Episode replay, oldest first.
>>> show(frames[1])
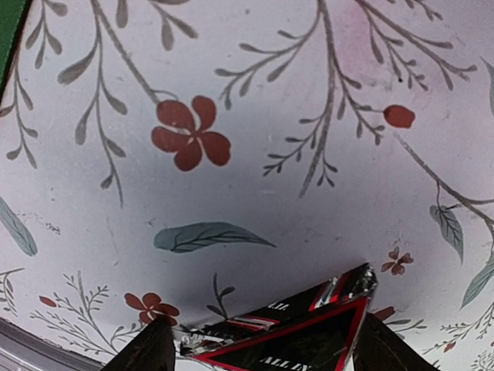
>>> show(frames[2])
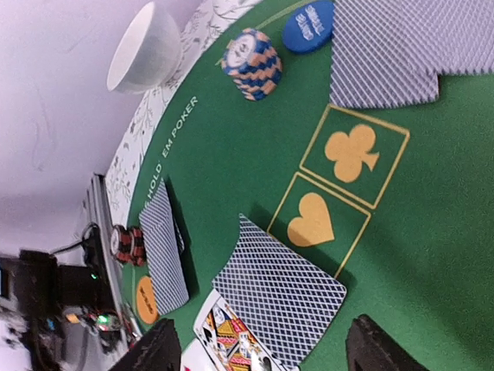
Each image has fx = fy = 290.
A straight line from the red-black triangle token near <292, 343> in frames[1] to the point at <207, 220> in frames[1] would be 1.9 inches long.
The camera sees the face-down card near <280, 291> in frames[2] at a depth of 6.5 inches.
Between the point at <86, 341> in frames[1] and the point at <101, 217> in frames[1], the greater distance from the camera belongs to the point at <86, 341> in frames[1].
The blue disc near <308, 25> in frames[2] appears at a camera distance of 7.3 inches.
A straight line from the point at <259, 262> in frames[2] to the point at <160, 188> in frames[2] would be 5.9 inches long.
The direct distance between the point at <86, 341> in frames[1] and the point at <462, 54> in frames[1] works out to 6.6 inches.
